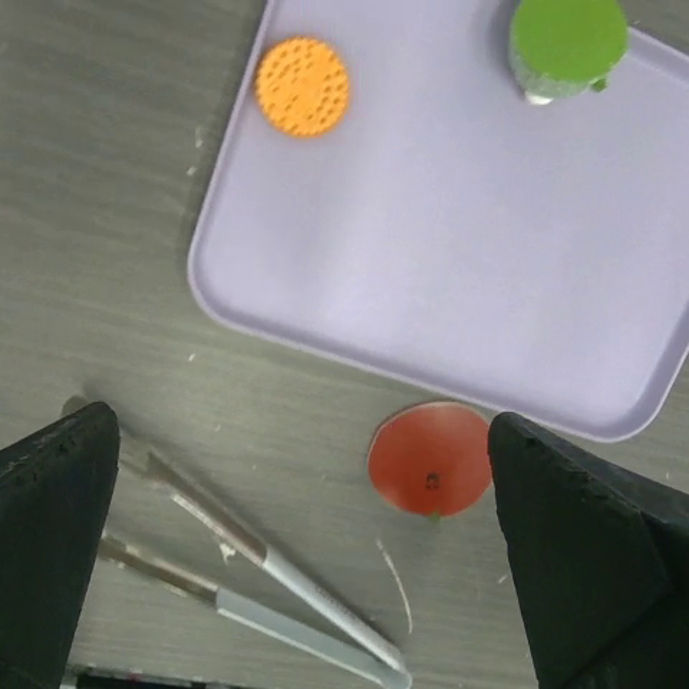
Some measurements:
The gap from the gripper tips to the orange biscuit at (303, 75) is around 222 millimeters.
The lateral correction needed for the lilac tray at (477, 244) is to the right.
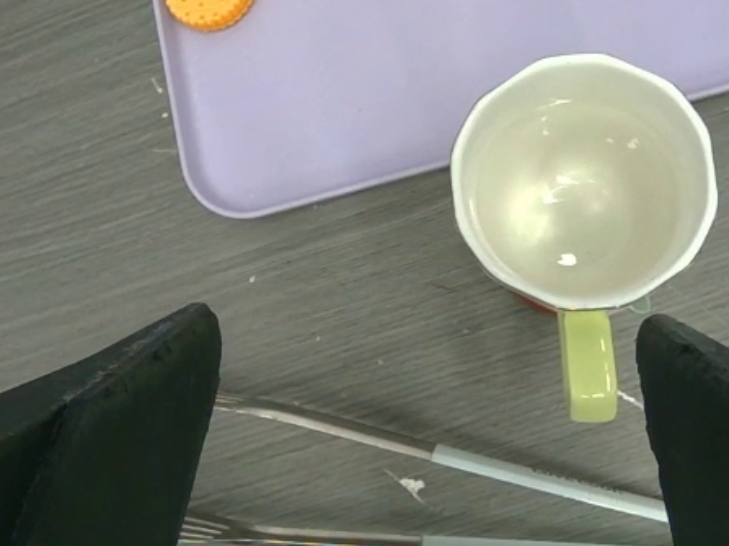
The gap from the gripper tips to the mug at (581, 160) is around 182 millimeters.
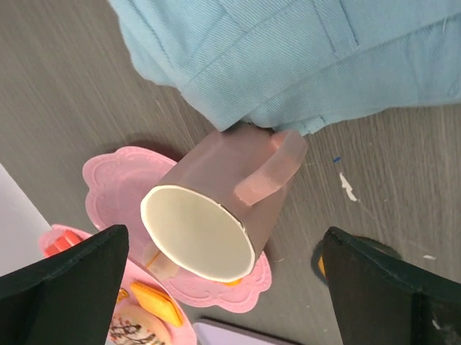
The gap from the gripper tips to the blue towel at (299, 64) is around 113 millimeters.
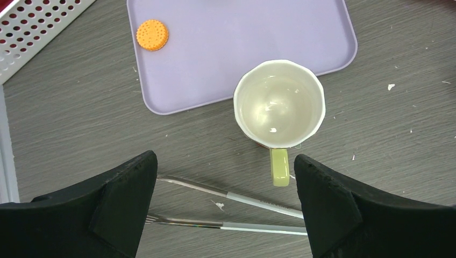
The gap from the gripper tips to the lavender tray at (230, 34) is around 251 millimeters.
